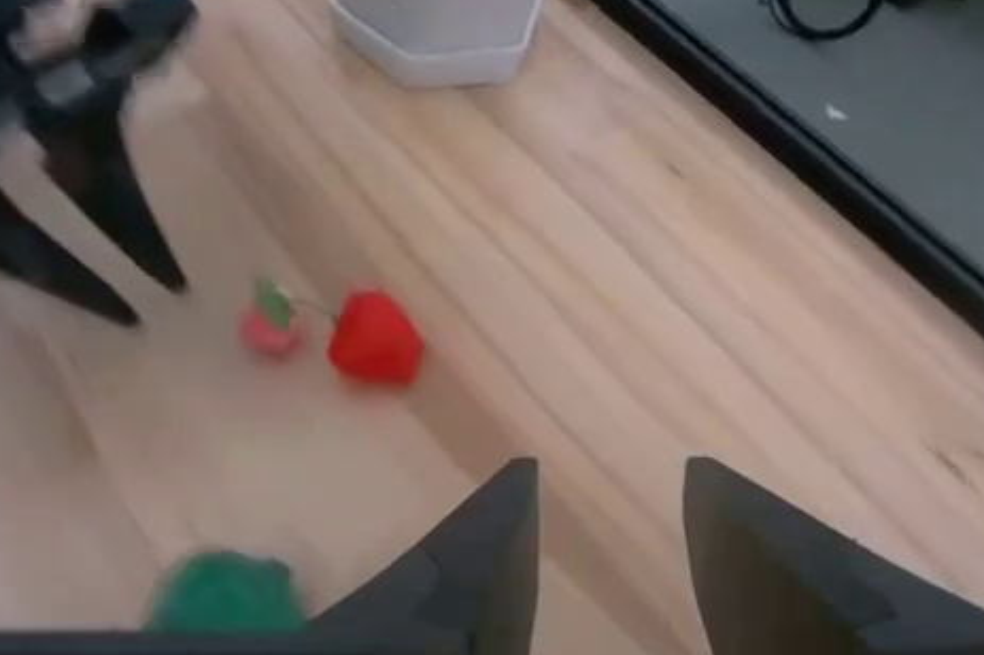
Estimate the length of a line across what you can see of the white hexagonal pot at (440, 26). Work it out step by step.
Real span ≈ 11.5 cm
Opposite edges: (338, 30), (532, 30)
Span in the image = 532 - 338 = 194 px
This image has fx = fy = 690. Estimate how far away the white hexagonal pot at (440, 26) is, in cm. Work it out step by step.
Distance = focal length × real span / span in the image = 690 × 11.5 / 194 = 40.9 cm
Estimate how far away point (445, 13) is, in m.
0.365
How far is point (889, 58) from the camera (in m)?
1.918
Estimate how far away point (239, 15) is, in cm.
41.5
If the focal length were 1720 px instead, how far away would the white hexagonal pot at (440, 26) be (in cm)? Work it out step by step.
Distance = focal length × real span / span in the image = 1720 × 11.5 / 194 = 102.0 cm
